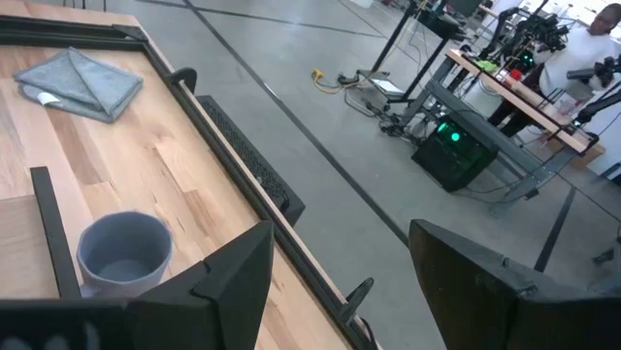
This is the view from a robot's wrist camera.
Question: How far to the side of the end effector does the slate blue mug lie? Give it in centimetres.
Answer: Something like 23.2 centimetres left.

Question: Teleop check — nudging the hand 52 centimetres forward, would it still be short of the slate blue mug? Yes or no?
Answer: no

